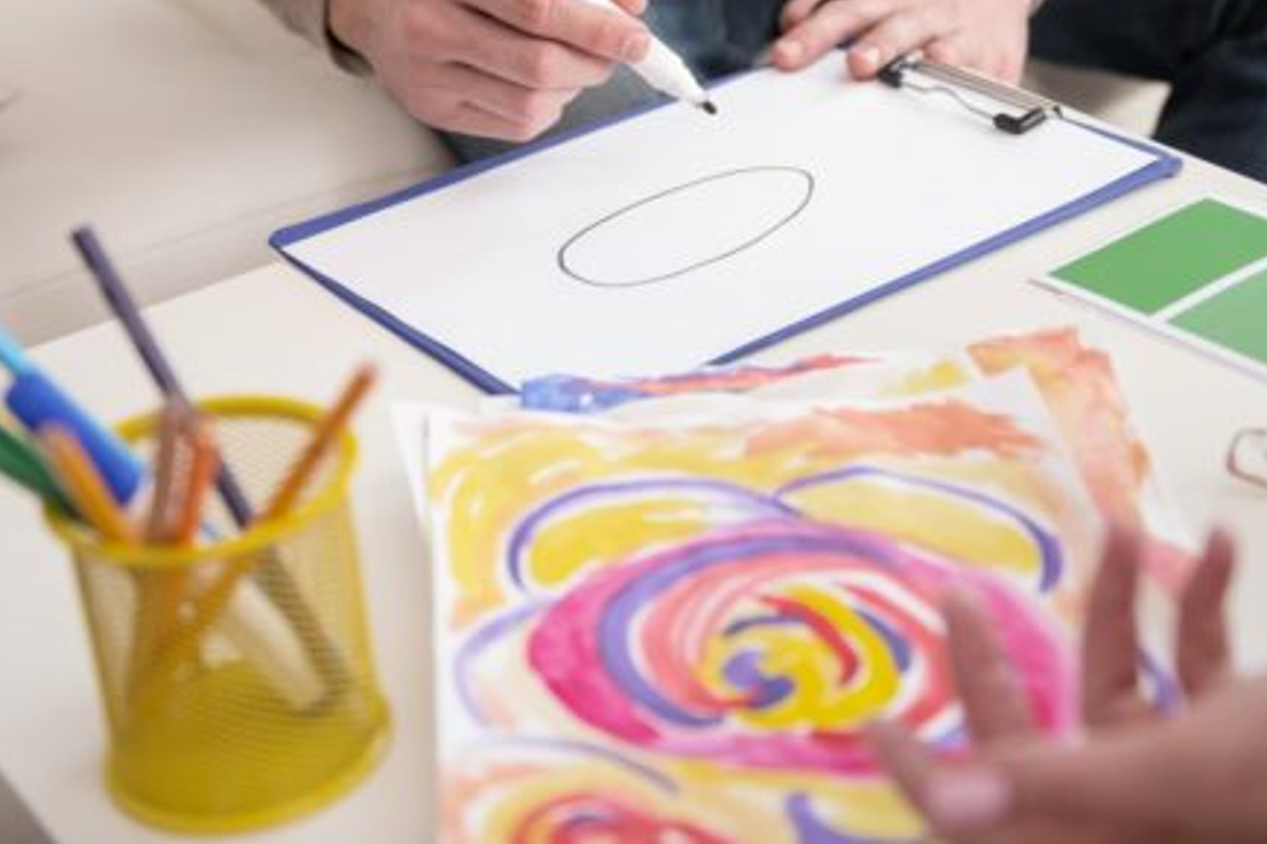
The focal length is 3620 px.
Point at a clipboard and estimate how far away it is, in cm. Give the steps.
Location: (716, 220)
Opposite edges: (331, 290), (1163, 150)
Apparent size = √((1163 − 331)² + (290 − 150)²) = 844 px
Physical size ≈ 32.6 cm
Depth = focal length × physical size ÷ apparent size = 3620 × 32.6 ÷ 844 = 139.8 cm
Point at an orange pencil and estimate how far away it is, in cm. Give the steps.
Location: (284, 497)
Opposite edges: (185, 641), (372, 366)
Apparent size = √((372 − 185)² + (641 − 366)²) = 333 px
Physical size ≈ 9.6 cm
Depth = focal length × physical size ÷ apparent size = 3620 × 9.6 ÷ 333 = 104.4 cm
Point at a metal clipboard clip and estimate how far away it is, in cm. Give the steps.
Location: (970, 91)
Opposite edges: (886, 65), (1058, 115)
Apparent size = √((1058 − 886)² + (115 − 65)²) = 179 px
Physical size ≈ 7.4 cm
Depth = focal length × physical size ÷ apparent size = 3620 × 7.4 ÷ 179 = 149.7 cm
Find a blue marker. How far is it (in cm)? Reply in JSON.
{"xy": [48, 401], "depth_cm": 103.3}
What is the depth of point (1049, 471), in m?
1.182
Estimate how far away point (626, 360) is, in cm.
129.3
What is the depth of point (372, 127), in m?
1.808
